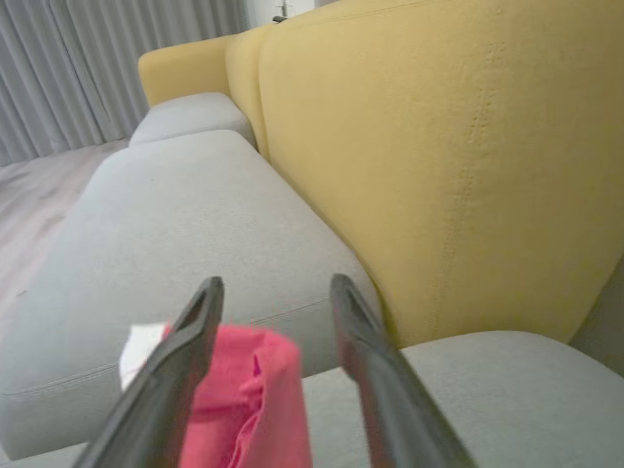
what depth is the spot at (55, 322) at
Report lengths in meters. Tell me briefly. Roughly 0.387m from the viewpoint.
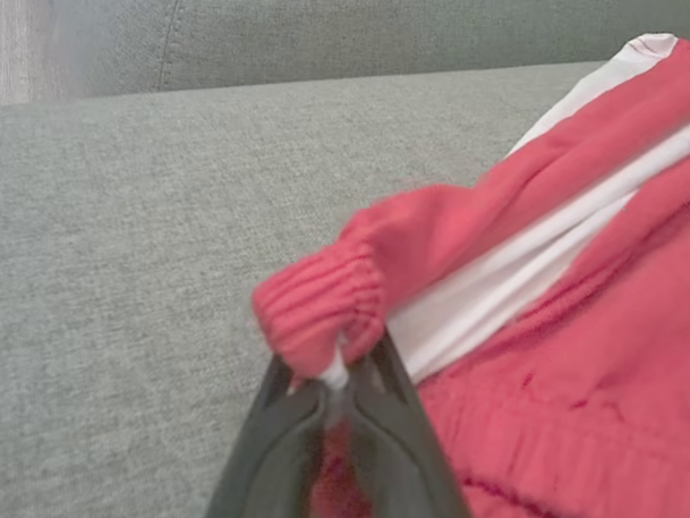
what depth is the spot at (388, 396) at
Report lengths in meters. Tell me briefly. Roughly 0.085m from the viewpoint.
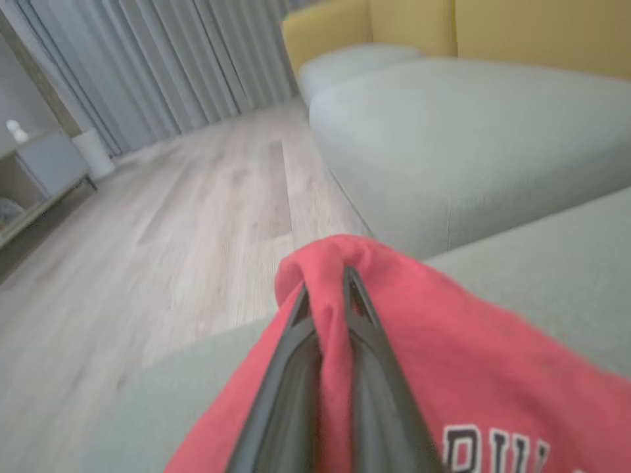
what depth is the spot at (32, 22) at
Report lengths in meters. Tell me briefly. Roughly 2.733m from the viewpoint.
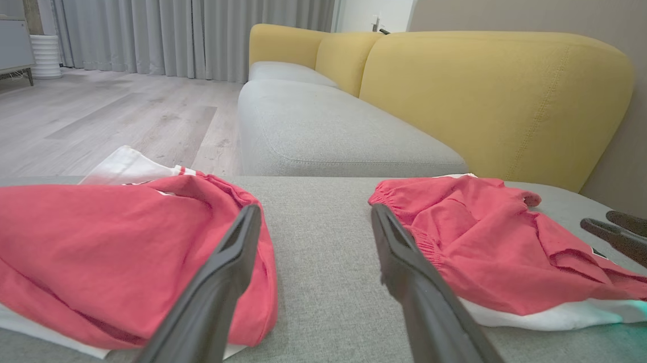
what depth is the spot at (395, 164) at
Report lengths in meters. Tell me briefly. Roughly 0.665m from the viewpoint.
